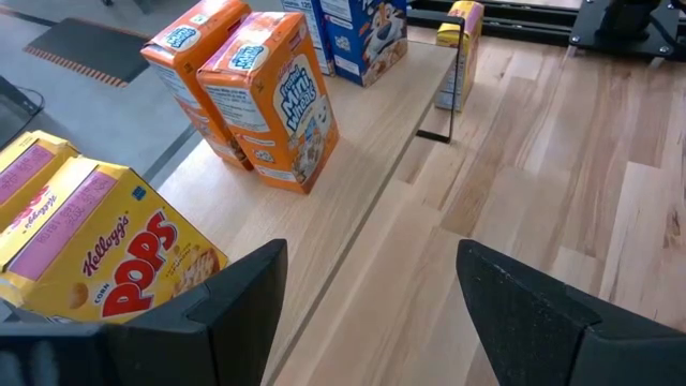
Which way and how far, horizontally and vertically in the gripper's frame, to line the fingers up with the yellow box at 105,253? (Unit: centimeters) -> 13.6 cm to the left, 3.5 cm down
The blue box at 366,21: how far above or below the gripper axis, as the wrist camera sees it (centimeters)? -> 9.5 cm up
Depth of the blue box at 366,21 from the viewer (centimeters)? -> 30.3 cm
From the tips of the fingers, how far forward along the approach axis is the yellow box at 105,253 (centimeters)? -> 6.3 cm
